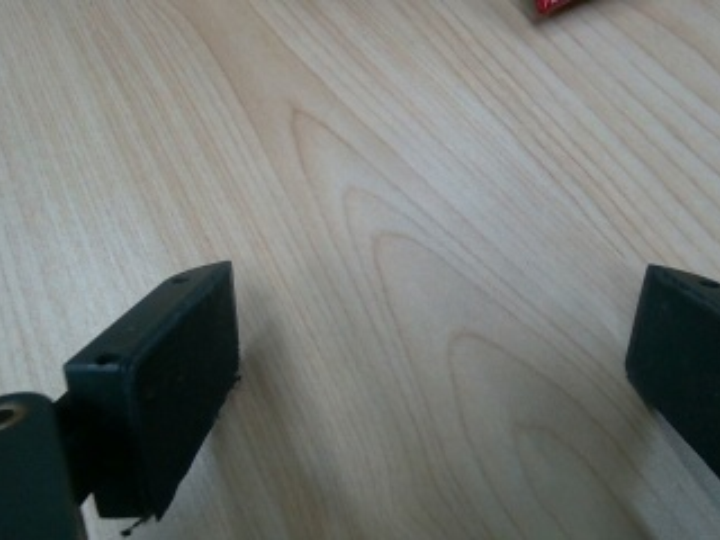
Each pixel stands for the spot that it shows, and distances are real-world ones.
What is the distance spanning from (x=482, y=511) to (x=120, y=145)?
5.05 inches

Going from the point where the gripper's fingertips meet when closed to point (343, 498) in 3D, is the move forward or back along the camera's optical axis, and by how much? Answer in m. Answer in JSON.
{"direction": "back", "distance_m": 0.018}

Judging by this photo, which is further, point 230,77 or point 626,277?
point 230,77

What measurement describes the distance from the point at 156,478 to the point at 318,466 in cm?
3.8

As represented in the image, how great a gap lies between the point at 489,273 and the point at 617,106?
66mm

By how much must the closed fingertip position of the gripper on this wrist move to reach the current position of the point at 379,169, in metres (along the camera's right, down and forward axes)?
(-0.009, -0.033, 0.016)

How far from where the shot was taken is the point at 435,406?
0.100m

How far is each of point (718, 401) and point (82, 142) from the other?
0.513ft

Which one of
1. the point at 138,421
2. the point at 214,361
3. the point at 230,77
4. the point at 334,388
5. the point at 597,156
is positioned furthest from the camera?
the point at 230,77

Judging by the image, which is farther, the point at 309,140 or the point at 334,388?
the point at 309,140

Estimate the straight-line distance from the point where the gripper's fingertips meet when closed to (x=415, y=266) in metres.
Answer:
0.008

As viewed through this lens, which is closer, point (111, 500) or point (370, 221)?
point (111, 500)

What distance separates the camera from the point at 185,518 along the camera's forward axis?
95mm

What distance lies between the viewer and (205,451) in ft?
0.330

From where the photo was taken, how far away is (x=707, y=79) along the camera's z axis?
13.6 centimetres

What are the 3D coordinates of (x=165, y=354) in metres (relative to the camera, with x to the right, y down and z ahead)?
(-0.027, 0.012, 0.068)

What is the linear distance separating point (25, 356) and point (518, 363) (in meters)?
0.109

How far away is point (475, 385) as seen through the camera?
10.1cm

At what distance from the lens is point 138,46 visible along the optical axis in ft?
0.507

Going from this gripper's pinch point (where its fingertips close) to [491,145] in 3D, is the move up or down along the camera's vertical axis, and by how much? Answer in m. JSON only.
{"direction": "up", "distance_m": 0.040}

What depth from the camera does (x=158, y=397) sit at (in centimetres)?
6.7

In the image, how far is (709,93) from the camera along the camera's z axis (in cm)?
13.3

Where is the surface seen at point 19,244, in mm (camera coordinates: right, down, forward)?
(-85, -6, 125)

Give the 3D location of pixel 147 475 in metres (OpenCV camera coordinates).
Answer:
(-0.028, 0.027, 0.065)

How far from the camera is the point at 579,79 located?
13.8cm

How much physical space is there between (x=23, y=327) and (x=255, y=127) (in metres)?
0.075

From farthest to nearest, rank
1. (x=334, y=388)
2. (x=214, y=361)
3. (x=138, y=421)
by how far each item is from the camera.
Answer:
(x=334, y=388) → (x=214, y=361) → (x=138, y=421)
